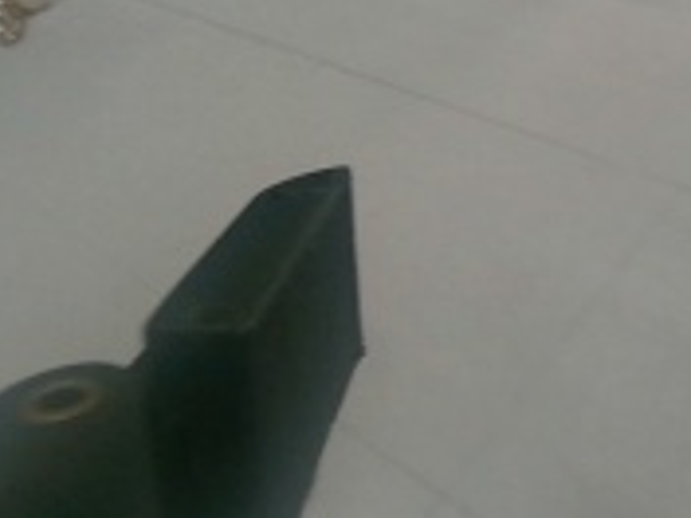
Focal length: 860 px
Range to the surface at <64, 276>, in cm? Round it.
About 26 cm
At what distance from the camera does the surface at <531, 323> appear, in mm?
About 190 mm
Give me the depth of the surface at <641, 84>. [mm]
About 226 mm
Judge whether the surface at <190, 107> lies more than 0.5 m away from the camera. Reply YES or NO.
NO
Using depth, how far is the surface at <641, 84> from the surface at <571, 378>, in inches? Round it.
About 4 in
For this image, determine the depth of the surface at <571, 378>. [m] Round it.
About 0.18 m
